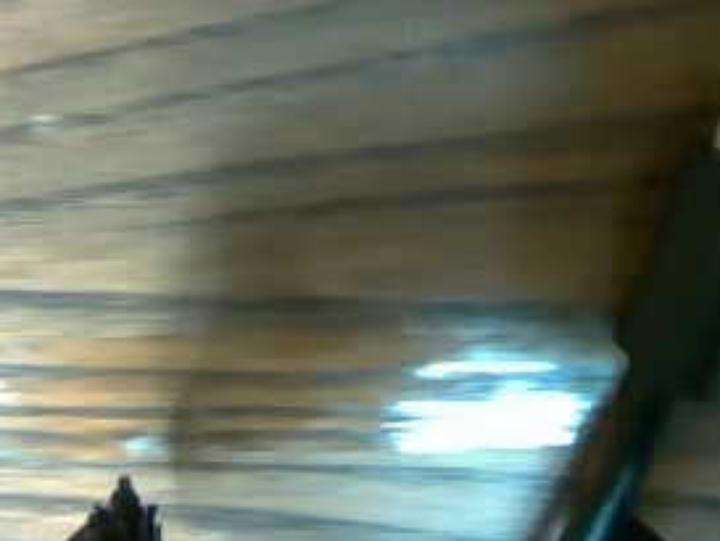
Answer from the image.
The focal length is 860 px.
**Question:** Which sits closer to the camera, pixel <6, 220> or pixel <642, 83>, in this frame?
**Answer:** pixel <642, 83>

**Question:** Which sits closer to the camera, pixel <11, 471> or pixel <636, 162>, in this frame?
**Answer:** pixel <636, 162>

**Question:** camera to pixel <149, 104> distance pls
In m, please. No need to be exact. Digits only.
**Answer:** 0.09

